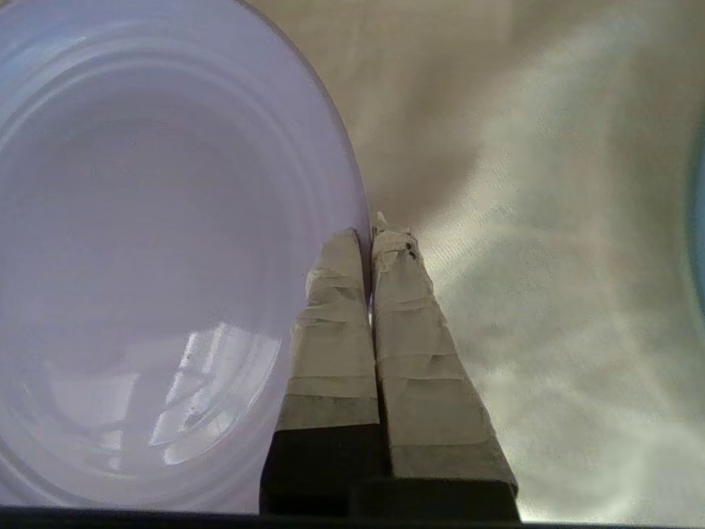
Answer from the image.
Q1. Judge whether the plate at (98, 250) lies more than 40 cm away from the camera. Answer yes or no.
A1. no

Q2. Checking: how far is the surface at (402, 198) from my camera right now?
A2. 16.4 cm

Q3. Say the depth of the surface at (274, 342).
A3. 16.4 cm

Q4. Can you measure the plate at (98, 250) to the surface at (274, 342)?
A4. 8.2 cm

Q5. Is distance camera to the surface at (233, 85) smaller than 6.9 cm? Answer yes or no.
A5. no

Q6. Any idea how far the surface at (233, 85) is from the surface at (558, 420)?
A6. 15.1 cm

